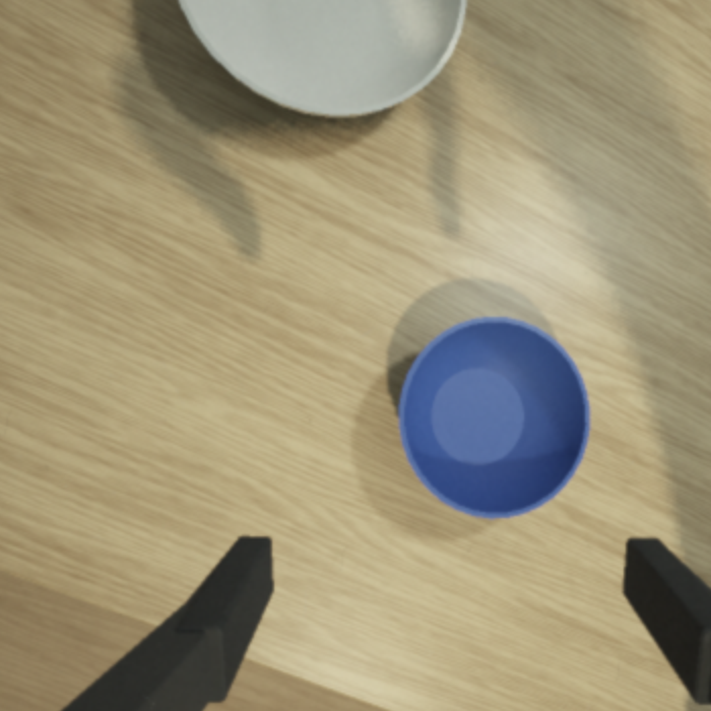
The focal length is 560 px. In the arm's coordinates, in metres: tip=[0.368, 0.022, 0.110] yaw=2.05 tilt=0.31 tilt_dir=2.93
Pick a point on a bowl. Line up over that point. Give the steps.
Bowl: at (494, 417)
Where the gripper would land: (366, 483)
Offset right in the image ≈ 0.078 m
Offset up in the image ≈ 0.040 m
Image right, in the arm's axes = (cos(yaw), sin(yaw)) = (cos(2.05), sin(2.05)) = (-0.461, 0.887)
Image up, in the arm's axes = (-sin(yaw), cos(yaw)) = (-0.887, -0.461)
Move = offset right * image right + offset up * image up = 0.078 * (-0.461, 0.887) + 0.040 * (-0.887, -0.461) = (-0.071, 0.051) m
New position = tip + move = (0.368, 0.022) + (-0.071, 0.051) = (0.297, 0.073) m
Length of the move = sqrt((-0.071)^2 + 0.051^2) = 0.087 m
Lined up before the move (within 0.02 m)? 0.087 >= 0.02, so no
